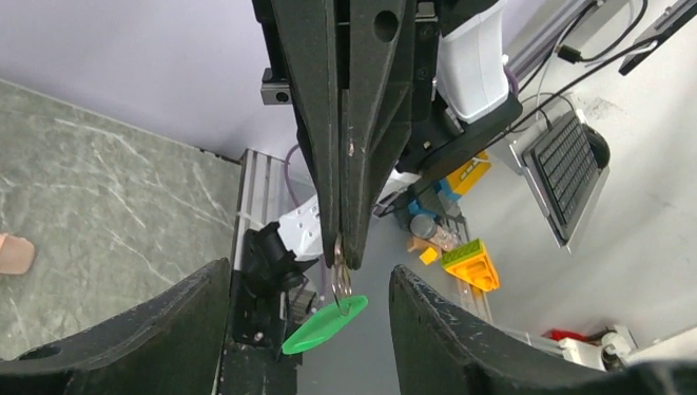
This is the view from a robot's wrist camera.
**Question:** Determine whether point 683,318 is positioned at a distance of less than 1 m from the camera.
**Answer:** no

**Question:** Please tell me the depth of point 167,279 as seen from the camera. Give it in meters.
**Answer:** About 0.64 m.

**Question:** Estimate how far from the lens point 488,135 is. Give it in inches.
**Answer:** 19 in.

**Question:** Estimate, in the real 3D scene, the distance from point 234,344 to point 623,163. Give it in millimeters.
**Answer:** Estimated: 1120 mm.

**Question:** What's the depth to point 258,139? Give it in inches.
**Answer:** Roughly 34 in from the viewpoint.

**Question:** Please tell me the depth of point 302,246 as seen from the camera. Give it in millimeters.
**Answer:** It's roughly 586 mm from the lens.

